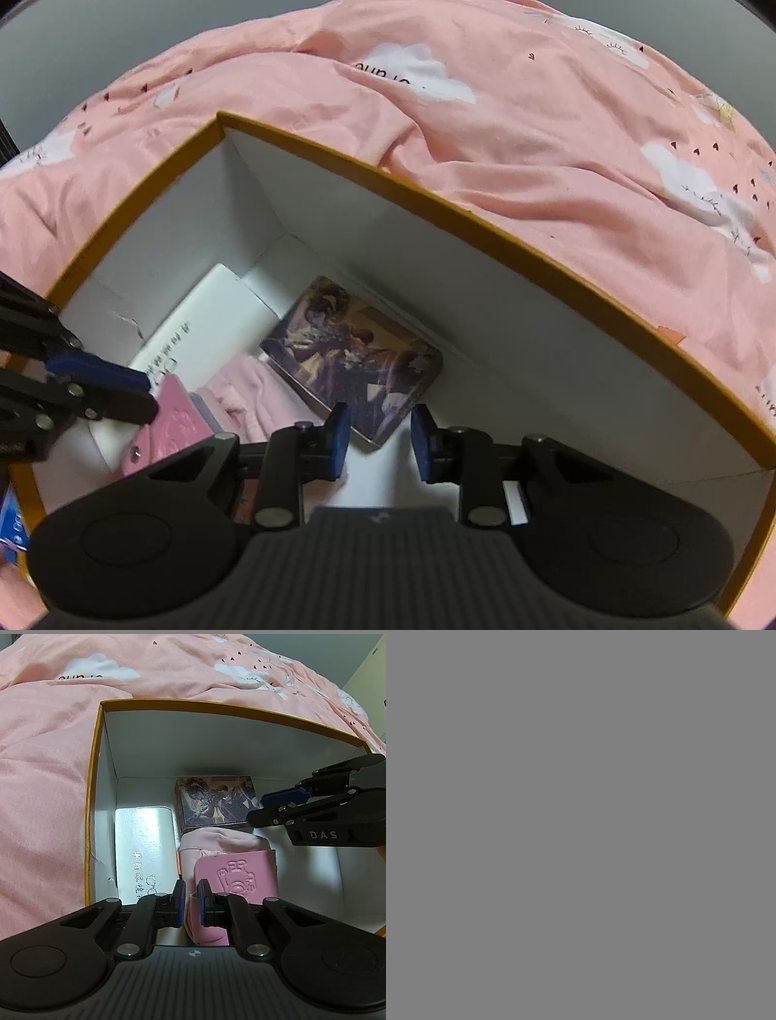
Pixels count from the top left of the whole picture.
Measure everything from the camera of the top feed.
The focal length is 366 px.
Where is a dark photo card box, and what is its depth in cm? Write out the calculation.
Position in the image: (352, 364)
Endpoints: (317, 403), (383, 314)
Span in pixels = sqrt((383 - 317)**2 + (403 - 314)**2) = 111 px
True span ~ 5.9 cm
Distance from the camera = focal length * true span / span in pixels = 366 * 5.9 / 111 = 19.5 cm
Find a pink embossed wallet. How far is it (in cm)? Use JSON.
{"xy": [170, 431], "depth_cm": 14.7}
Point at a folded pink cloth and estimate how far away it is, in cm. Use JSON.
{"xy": [248, 389], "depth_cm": 17.5}
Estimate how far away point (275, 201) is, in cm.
21.7
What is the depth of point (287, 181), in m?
0.176
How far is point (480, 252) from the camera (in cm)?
10.9
